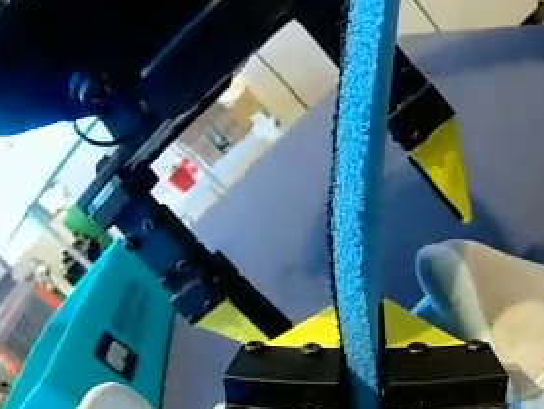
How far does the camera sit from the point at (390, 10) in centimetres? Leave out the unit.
6.2

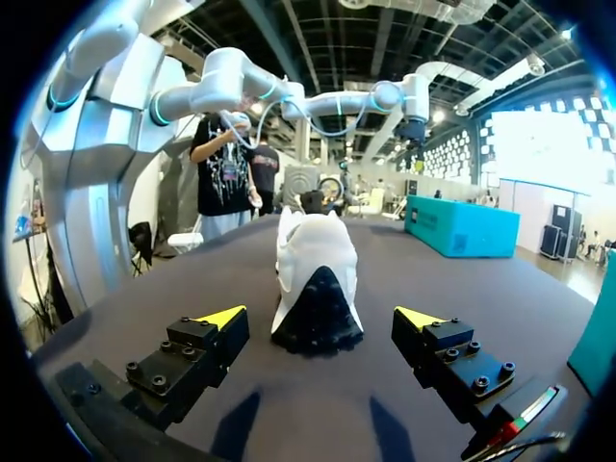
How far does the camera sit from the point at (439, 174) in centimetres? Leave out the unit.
604.1

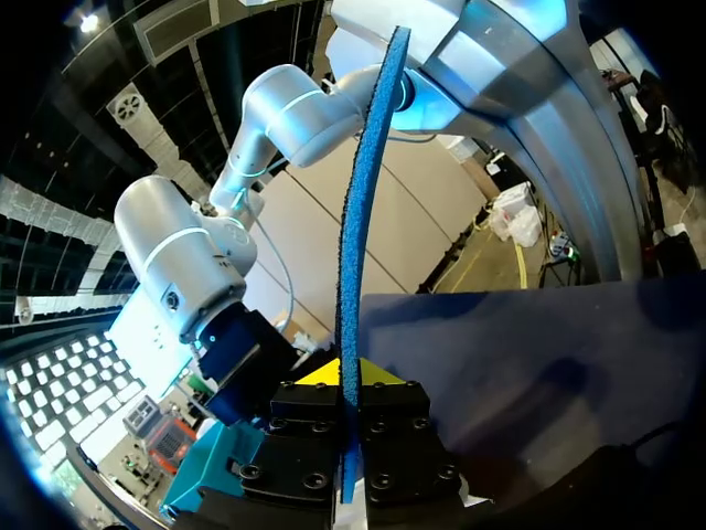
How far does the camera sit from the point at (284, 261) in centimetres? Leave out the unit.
214.0

